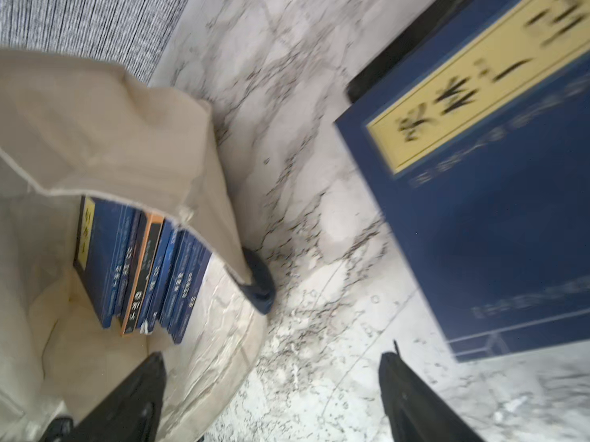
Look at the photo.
The camera's distance to the yellow label @ (561, 20) comes out to 89 millimetres.
To grasp the navy book @ (505, 137), the jaws have to slide right.
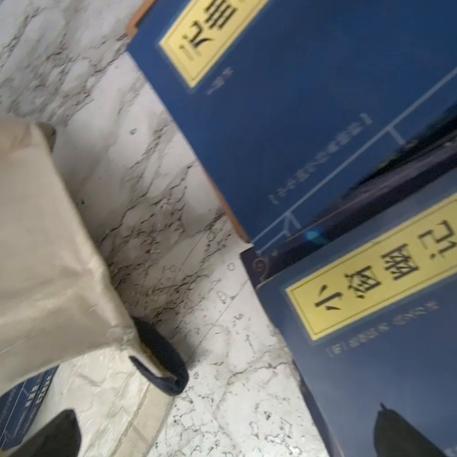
The camera's distance to the yellow label @ (441, 242) comes out to 146 millimetres.
To grasp the yellow label @ (441, 242), the jaws have to slide right.
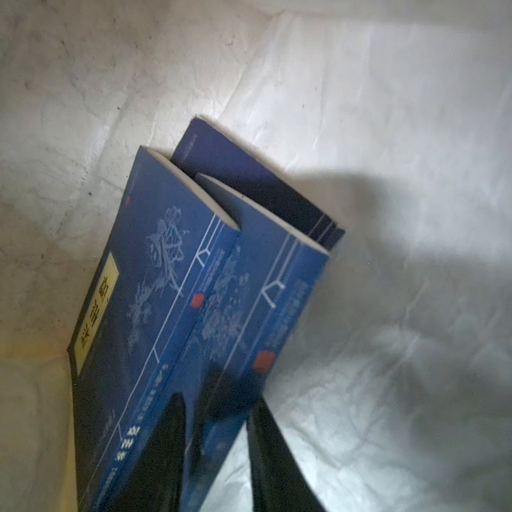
The camera's distance to the yellow label @ (102, 294) comes out to 183 millimetres.
To grasp the yellow label @ (102, 294), the jaws have to slide left.
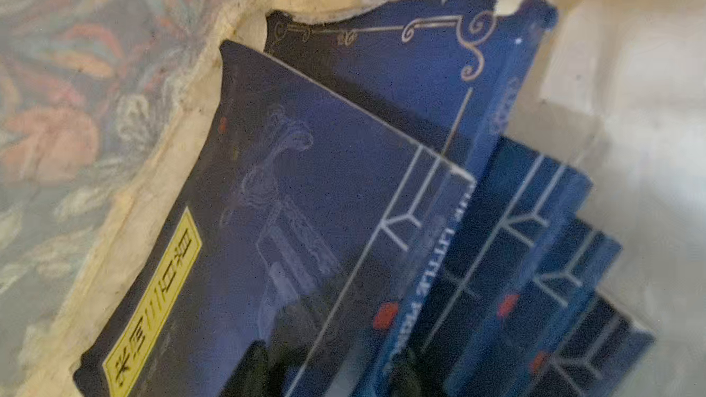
The camera's distance to the yellow label @ (133, 347) comes out to 135 millimetres.
To grasp the yellow label @ (133, 347), the jaws have to slide left.
